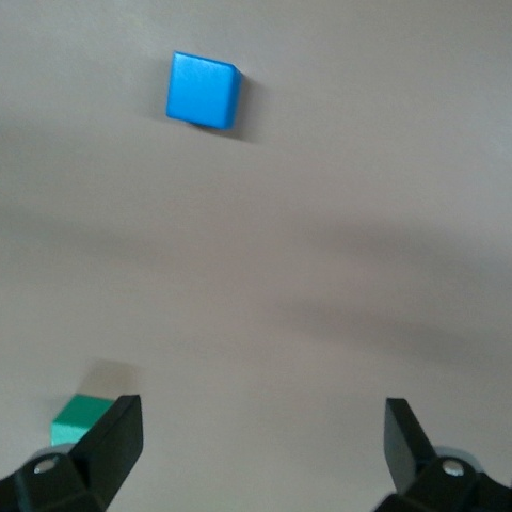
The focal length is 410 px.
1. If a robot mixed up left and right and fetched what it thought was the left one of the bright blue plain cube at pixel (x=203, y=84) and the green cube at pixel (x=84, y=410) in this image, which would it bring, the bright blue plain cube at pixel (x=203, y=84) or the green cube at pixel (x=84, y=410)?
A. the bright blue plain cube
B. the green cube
A
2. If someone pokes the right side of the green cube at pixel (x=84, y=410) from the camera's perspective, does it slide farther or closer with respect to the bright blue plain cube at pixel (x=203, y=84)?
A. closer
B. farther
B
